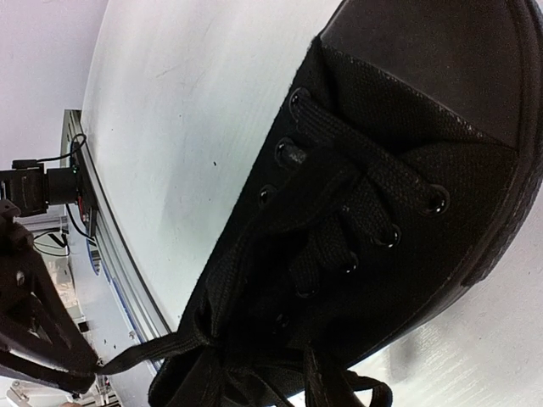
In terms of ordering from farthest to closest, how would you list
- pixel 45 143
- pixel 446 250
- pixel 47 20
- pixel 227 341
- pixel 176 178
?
pixel 45 143
pixel 47 20
pixel 176 178
pixel 227 341
pixel 446 250

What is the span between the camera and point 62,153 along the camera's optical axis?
1.790 ft

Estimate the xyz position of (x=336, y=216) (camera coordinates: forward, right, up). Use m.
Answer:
(0.076, 0.019, -0.003)

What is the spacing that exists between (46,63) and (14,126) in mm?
149

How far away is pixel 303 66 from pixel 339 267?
0.205 feet

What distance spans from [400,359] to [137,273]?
28.9 centimetres

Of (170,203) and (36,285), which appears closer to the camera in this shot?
(36,285)

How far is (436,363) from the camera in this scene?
3.82 inches

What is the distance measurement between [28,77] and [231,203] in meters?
0.54

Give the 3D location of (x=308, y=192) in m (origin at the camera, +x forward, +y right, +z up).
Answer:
(0.074, 0.011, 0.003)

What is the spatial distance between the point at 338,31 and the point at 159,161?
0.678 ft

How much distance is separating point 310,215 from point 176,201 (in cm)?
17.5

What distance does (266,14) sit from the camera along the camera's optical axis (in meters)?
0.14

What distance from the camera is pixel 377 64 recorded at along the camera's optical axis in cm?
6.3

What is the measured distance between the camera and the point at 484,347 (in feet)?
0.27

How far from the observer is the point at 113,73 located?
0.34 m

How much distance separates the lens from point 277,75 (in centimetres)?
14.4

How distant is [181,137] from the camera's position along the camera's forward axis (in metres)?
0.22

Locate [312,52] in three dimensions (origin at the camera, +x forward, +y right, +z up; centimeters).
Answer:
(8.0, 1.4, 4.6)

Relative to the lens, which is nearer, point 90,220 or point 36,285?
point 36,285

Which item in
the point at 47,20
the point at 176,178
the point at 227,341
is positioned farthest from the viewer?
the point at 47,20

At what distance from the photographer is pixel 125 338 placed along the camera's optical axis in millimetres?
360

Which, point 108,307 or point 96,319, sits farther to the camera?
point 96,319
